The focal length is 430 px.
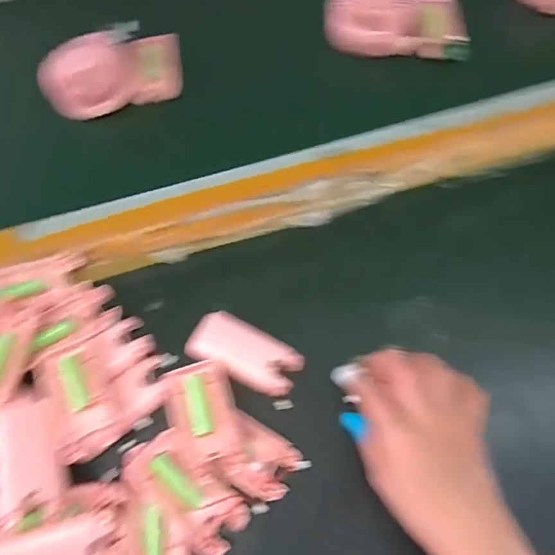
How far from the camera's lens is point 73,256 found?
0.42 m

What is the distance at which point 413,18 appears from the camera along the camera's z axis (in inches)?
19.87

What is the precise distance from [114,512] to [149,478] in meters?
0.03

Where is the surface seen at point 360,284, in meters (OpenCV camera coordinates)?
(0.082, 0.007, 0.428)

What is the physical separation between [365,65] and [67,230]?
462 mm

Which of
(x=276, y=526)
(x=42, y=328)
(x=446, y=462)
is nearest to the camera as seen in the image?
(x=446, y=462)

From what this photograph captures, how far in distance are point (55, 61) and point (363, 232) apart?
1.227ft

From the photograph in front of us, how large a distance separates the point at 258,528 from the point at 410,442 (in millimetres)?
216

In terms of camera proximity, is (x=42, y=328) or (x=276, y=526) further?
(x=276, y=526)

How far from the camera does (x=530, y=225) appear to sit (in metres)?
0.45

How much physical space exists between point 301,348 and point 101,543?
22.2 cm

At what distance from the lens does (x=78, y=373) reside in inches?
14.44

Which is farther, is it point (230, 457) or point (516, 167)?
point (516, 167)

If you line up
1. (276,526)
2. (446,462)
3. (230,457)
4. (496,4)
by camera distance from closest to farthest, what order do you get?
(446,462) → (230,457) → (276,526) → (496,4)

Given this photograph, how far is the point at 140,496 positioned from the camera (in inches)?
13.21

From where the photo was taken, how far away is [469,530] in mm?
284

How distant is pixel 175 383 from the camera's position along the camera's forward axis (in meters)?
0.37

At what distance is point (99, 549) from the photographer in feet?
1.05

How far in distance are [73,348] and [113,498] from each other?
0.426 ft

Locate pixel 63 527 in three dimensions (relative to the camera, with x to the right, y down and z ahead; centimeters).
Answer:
(-16.0, 18.7, 32.1)

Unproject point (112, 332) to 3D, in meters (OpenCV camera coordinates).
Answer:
(-0.150, 0.050, 0.392)

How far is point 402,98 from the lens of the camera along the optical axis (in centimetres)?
63.0

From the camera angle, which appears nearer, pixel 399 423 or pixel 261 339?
pixel 399 423
